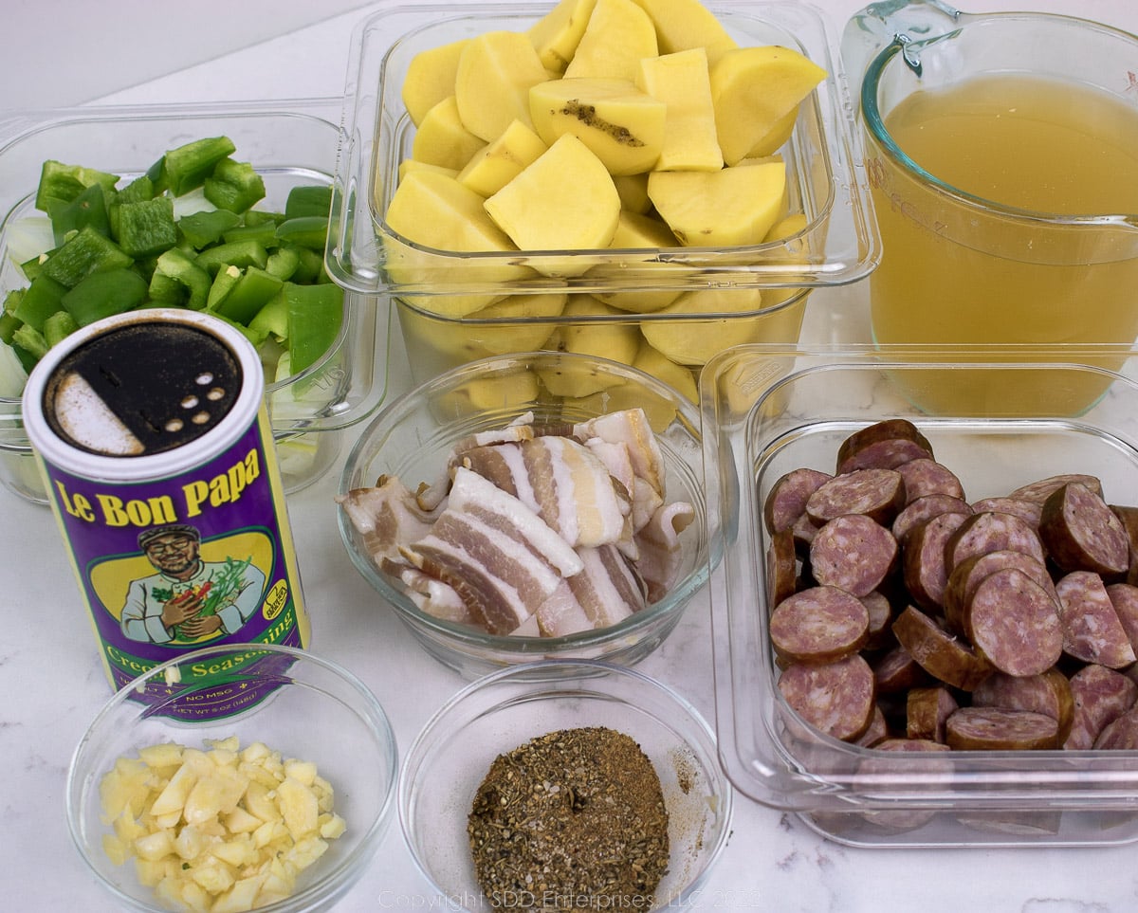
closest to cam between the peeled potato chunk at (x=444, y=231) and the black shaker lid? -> black shaker lid
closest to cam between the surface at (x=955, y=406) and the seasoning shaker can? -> seasoning shaker can
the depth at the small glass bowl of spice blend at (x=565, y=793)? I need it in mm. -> 547
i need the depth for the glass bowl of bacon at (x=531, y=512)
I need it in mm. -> 574
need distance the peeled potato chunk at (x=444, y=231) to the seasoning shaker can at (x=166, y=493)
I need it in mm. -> 150
